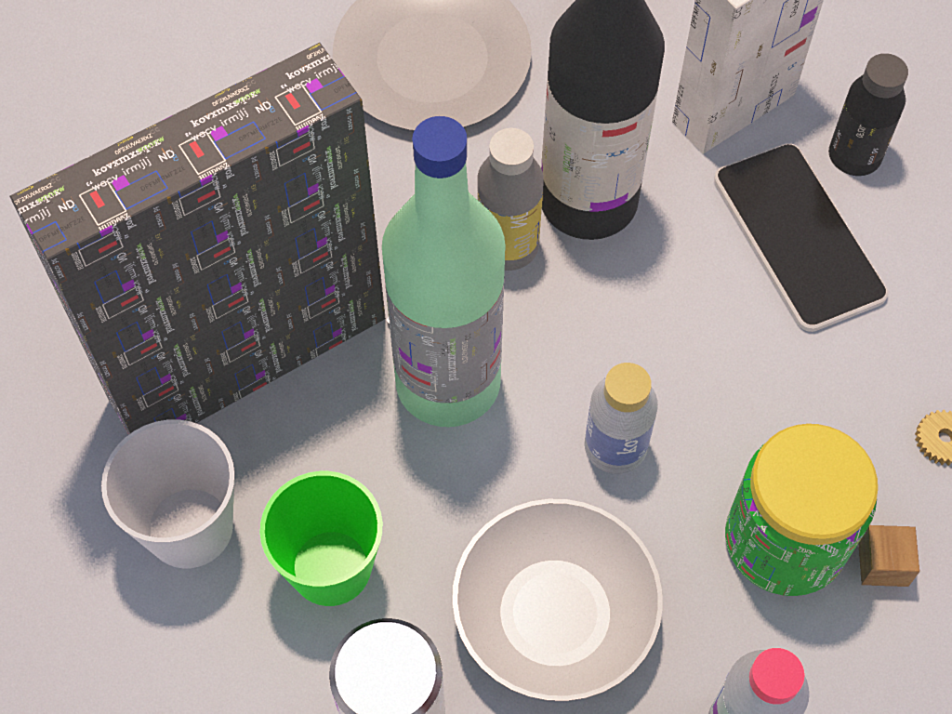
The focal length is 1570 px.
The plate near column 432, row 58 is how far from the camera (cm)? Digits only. 125.7
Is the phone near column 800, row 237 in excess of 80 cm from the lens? Yes
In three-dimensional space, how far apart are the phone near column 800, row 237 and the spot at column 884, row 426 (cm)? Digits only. 15.8
